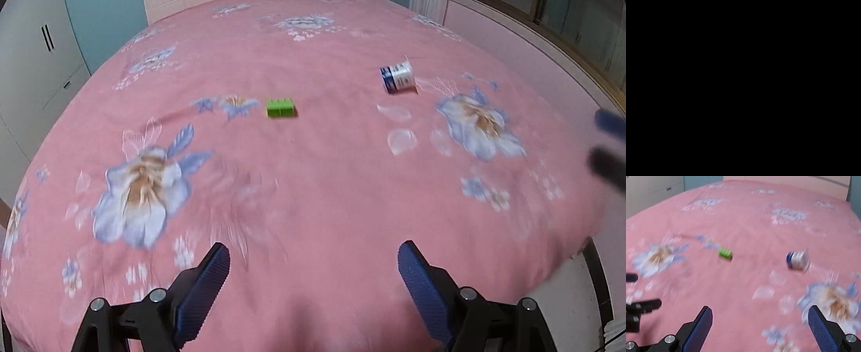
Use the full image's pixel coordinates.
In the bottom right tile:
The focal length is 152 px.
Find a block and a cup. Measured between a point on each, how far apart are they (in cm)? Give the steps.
Block: pixel (725, 253), depth ≈ 47.7 cm
Cup: pixel (797, 259), depth ≈ 45.0 cm
Difference across the image ≈ 22.5 cm
Depth difference = 47.7 - 45.0 = 2.7 cm
Total distance = √(difference across the image² + depth difference²) = √(22.5² + 2.7²) = 22.7 cm
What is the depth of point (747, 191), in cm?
133.1
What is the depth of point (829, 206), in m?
1.277
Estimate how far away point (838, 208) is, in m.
1.300
